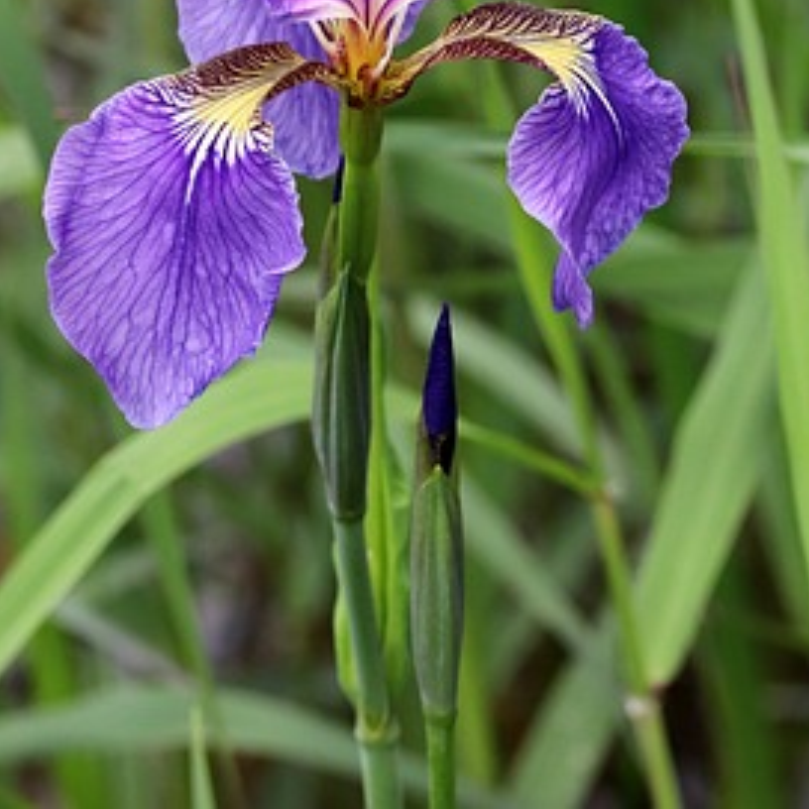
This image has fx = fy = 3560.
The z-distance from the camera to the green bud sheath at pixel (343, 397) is 18.5in.
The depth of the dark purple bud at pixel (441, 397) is 18.6in.
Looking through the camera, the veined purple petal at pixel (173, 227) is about 17.9in away.
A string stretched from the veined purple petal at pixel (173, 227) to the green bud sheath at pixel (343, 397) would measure 1.4in.
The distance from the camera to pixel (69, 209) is 17.7in.
